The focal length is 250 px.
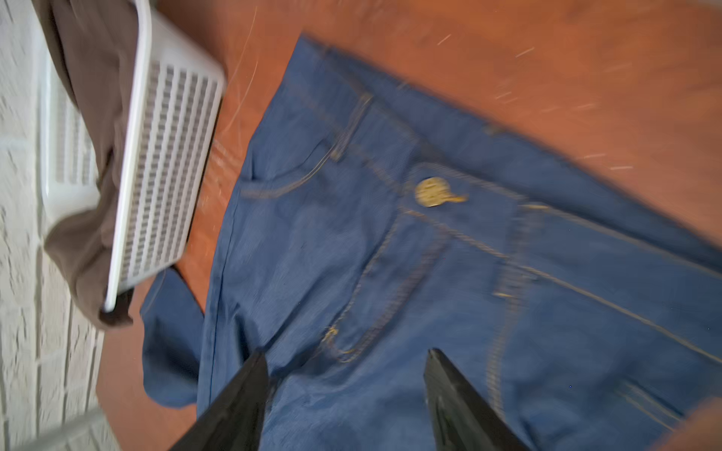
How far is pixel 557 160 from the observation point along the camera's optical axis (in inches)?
6.38

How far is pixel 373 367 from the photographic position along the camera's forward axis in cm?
23.9

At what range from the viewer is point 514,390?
0.609ft

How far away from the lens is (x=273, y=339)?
0.31 m

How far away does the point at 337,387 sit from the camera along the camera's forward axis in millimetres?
263

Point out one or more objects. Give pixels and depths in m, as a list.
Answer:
- metal button (431,191): 0.200 m

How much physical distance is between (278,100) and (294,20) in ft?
0.24

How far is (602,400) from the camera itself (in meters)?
0.16

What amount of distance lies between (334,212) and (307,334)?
0.13 metres

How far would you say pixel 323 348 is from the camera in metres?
0.27

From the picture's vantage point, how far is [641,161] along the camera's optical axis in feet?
0.47

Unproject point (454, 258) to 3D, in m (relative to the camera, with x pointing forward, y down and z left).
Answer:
(0.196, 0.028, -0.082)

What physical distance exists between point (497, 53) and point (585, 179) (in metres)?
0.10

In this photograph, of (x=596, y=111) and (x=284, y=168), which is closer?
(x=596, y=111)

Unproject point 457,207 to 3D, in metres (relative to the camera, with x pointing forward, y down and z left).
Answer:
(0.192, -0.009, -0.082)

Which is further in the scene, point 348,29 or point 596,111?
point 348,29

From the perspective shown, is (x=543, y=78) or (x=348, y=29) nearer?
(x=543, y=78)

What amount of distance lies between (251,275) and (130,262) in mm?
144
